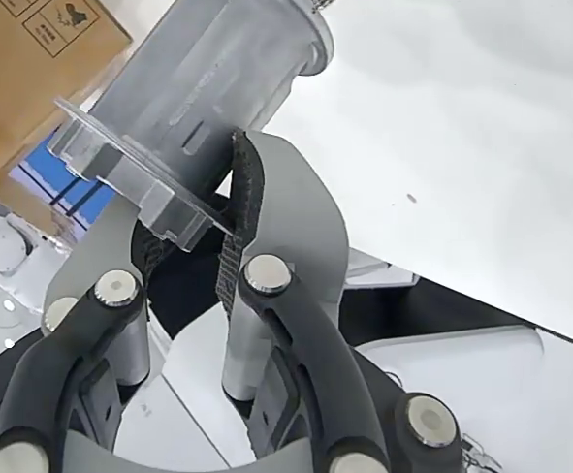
What depth would a depth sensor at the camera report for the surface at (63, 59)? I need it in inches. Just the number.
12.3
Give me the difference in range between the surface at (175, 416) and the surface at (8, 106), the first being farther. I need it in inches. Just the number.
12.6
Depth of the surface at (29, 67) from the viewer? I need it in inches. Just the number.
11.9
Estimate, in the real 3D scene, the distance from the surface at (175, 416) to the surface at (29, 67). I need it in inches. Just the number.
18.8
In the actual world, the surface at (8, 106) is how far from the surface at (63, 59)? I need it in inches. Just the number.
2.1
